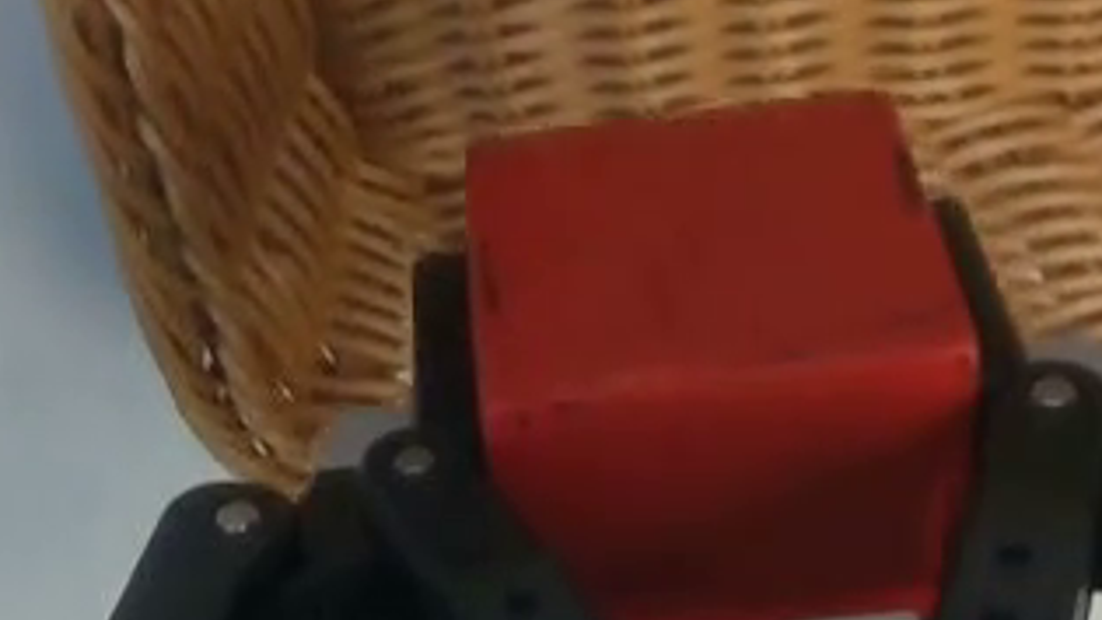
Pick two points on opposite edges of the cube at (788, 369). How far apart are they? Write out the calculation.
Actual span ≈ 4.2 cm
Edge pixels: (481, 404), (982, 348)
Apparent span = sqrt((982 - 481)^2 + (404 - 348)^2) = 504 px
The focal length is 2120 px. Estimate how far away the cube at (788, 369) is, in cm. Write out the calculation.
Distance = focal length * actual span / apparent span = 2120 * 4.2 / 504 = 17.7 cm
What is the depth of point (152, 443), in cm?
43.3
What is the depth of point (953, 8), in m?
0.355
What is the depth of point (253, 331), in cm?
33.6
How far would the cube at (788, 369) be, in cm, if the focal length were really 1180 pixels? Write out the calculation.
Distance = focal length * actual span / apparent span = 1180 * 4.2 / 504 = 9.8 cm
